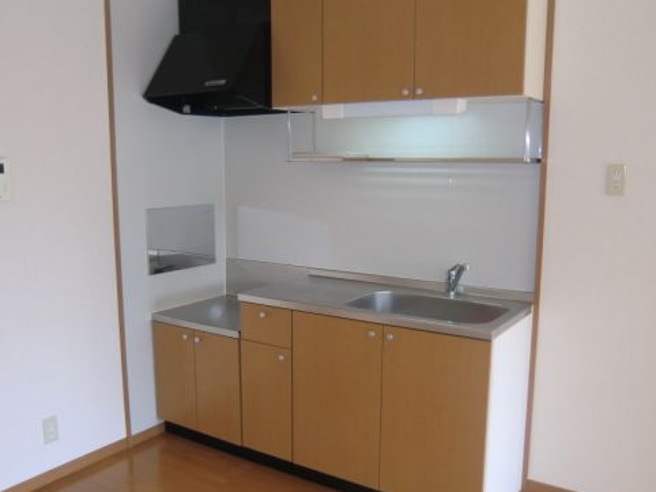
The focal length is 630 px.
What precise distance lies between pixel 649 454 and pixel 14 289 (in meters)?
2.78

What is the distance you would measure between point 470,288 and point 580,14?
1.24 m

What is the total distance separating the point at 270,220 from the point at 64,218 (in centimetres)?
114

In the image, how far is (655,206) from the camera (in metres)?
2.49

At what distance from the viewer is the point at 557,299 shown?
273cm

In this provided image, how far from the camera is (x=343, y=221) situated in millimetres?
3344

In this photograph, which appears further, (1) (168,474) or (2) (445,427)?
(1) (168,474)

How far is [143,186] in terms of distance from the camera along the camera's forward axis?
328 cm

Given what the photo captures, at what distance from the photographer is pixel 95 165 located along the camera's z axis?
3037mm

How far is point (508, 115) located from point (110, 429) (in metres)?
2.49

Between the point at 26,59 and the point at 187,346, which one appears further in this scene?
the point at 187,346

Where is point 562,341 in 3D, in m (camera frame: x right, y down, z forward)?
(1.02, 0.42, 2.73)

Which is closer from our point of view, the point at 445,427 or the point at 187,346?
the point at 445,427

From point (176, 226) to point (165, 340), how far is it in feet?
2.07

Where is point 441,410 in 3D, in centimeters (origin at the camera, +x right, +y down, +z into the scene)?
(46, 66, 250)

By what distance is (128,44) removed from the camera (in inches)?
124

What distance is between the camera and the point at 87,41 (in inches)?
116

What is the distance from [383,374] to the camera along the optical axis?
2625 millimetres

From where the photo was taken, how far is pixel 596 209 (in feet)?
8.59

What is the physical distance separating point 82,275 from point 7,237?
42 centimetres

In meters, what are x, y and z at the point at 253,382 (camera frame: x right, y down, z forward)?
(-0.36, 0.66, 3.03)
